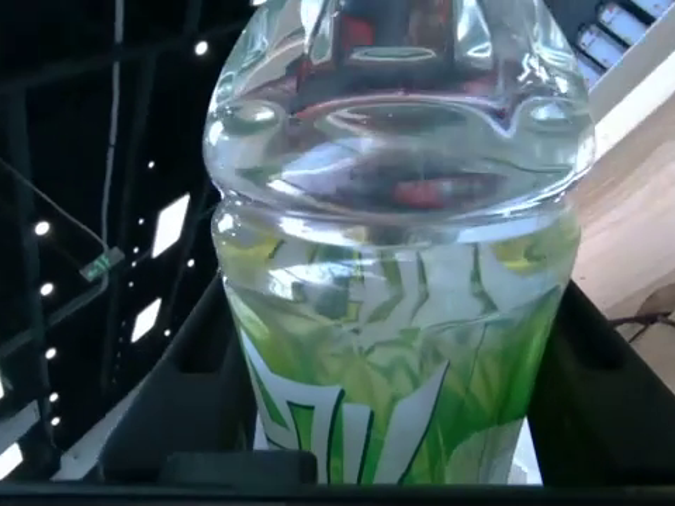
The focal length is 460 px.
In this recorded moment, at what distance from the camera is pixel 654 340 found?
1.339 feet

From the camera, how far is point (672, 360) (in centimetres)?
37.3

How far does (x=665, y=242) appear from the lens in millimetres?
415

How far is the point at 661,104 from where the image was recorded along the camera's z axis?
28.1cm

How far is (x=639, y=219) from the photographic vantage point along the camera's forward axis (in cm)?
41.6
